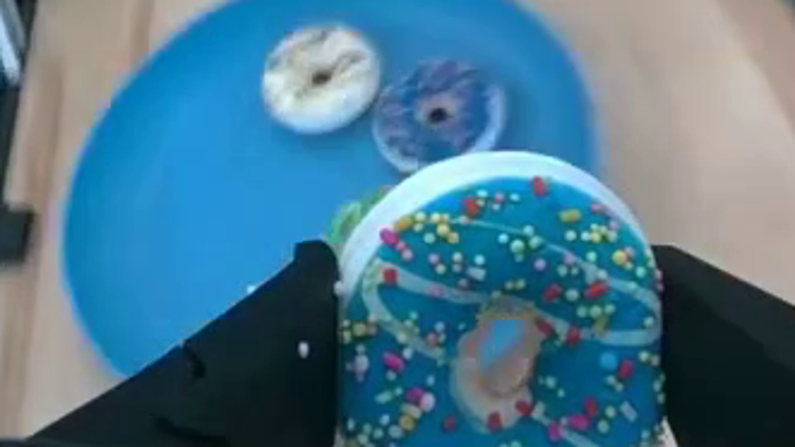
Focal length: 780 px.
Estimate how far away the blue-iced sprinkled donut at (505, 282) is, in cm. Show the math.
Physical size: about 3.9 cm
Edge pixels: (344, 367), (659, 367)
Apparent size = 659 - 344 = 315 px
Distance = focal length * physical size / apparent size = 780 * 3.9 / 315 = 9.7 cm
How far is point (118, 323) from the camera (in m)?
0.27
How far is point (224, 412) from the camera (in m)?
0.06
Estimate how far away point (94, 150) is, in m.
0.31
